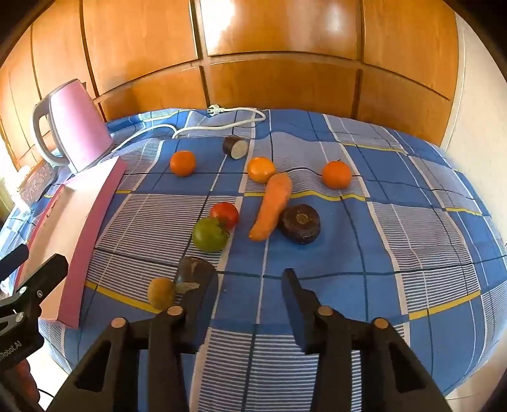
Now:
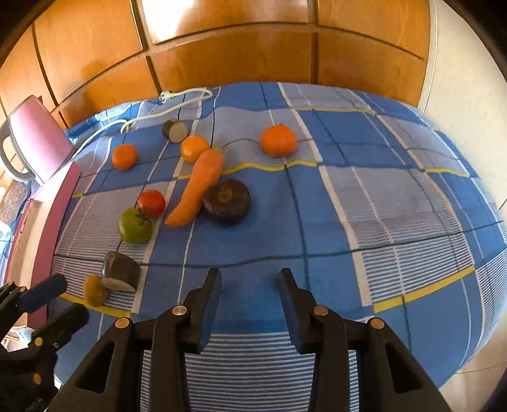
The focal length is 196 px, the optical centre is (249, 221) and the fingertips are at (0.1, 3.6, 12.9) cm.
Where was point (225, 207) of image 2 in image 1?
[302, 228]
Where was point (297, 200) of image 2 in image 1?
[355, 228]
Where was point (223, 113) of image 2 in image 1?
[279, 138]
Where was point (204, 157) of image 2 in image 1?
[279, 180]
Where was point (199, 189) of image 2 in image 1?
[276, 209]
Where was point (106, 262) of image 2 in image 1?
[184, 266]
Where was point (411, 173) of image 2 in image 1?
[435, 211]
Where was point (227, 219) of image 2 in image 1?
[304, 239]
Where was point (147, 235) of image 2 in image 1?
[223, 245]
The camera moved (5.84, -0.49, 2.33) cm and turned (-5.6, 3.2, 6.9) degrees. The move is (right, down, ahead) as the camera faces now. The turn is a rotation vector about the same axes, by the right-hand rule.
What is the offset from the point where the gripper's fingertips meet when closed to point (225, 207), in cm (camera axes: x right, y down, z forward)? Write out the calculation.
In image 1: (302, 228)
Lens distortion: small
Without the rotation = (302, 228) rotated by (5.6, -3.2, -6.9) degrees = (290, 203)
Parallax in x = 290 - 225 = 65 px
Pixels from centre = 290 - 249 = 41 px
Depth = (focal length * move right - pixels from centre * move ahead) / parallax = (196 * 5.84 - 41 * 2.33) / 65 = (1144.64 - 95.53) / 65 = 1049.11 / 65 = 16.1 cm
Right of the camera = (x - centre x) * depth / focal length = (225 - 249) * 16.1 / 196 = -2.0 cm
Down from the camera = (y - centre y) * depth / focal length = (207 - 221) * 16.1 / 196 = -1.2 cm
Offset = (right, down, depth) - fingertips = (-2.0, -1.2, 16.1) - (0.1, 3.6, 12.9) = (-2.1, -4.8, 3.2) cm
Between the fingers? no
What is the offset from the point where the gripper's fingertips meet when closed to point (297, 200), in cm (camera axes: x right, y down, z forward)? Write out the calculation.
In image 1: (355, 228)
Lens distortion: too large to triangulate
Depth: about 17.2 cm
Right of the camera = (x - centre x) * depth / focal length = (297 - 249) * 17.2 / 196 = 4.2 cm
Down from the camera = (y - centre y) * depth / focal length = (200 - 221) * 17.2 / 196 = -1.8 cm
Offset = (right, down, depth) - fingertips = (4.2, -1.8, 17.2) - (0.1, 3.6, 12.9) = (4.1, -5.4, 4.3) cm
Between the fingers? no
